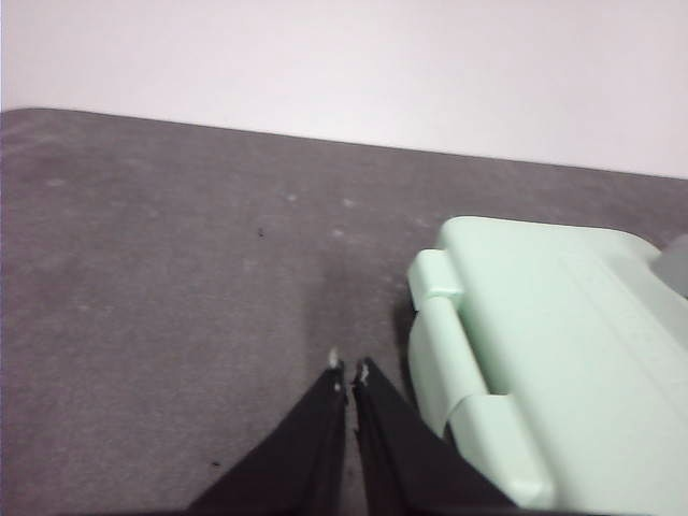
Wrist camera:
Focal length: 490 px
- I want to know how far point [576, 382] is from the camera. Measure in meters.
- The camera is 0.227 meters from point [576, 382].
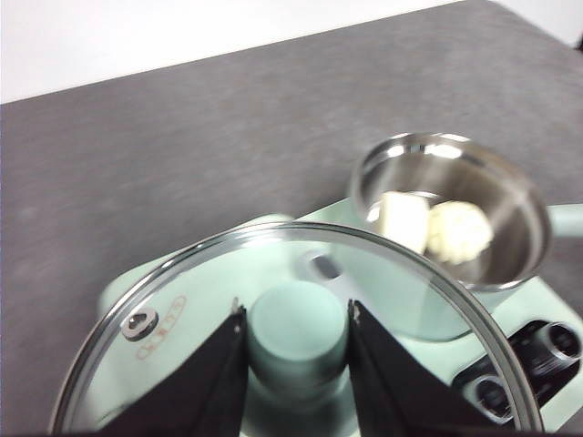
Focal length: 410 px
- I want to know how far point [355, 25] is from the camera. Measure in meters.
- The camera is 0.776 meters from point [355, 25].
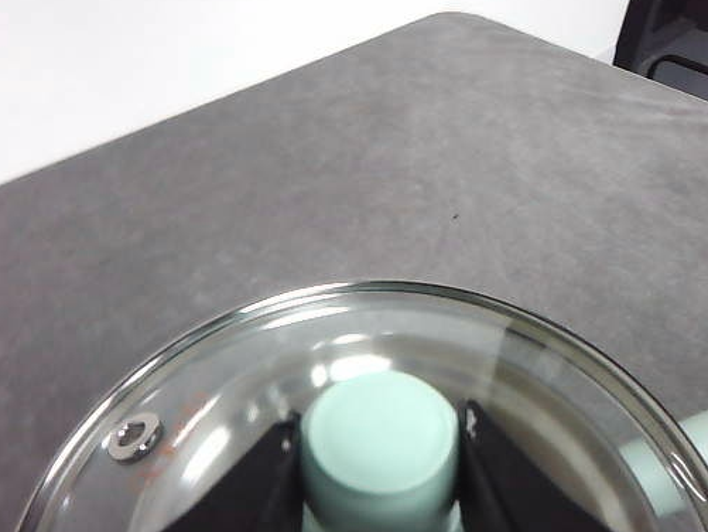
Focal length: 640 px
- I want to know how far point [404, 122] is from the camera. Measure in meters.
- The camera is 0.647 meters from point [404, 122].
